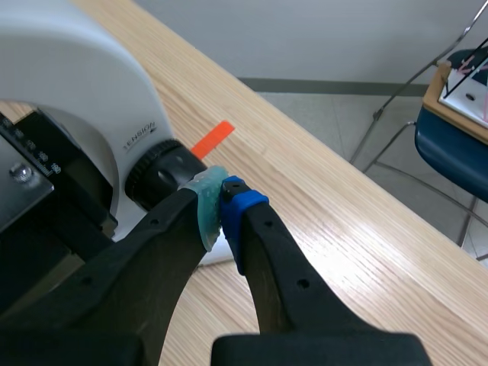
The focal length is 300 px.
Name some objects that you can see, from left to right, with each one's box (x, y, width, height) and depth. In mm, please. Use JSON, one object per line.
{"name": "white electronic device", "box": [0, 0, 173, 241], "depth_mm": 116}
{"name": "white microscope", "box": [0, 0, 207, 304], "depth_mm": 161}
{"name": "wooden board", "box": [76, 0, 412, 366], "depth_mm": 347}
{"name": "orange tape strip", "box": [191, 120, 44, 39], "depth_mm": 396}
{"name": "blue chair", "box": [363, 108, 125, 138], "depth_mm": 808}
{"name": "wooden board", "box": [422, 64, 66, 79], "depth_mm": 858}

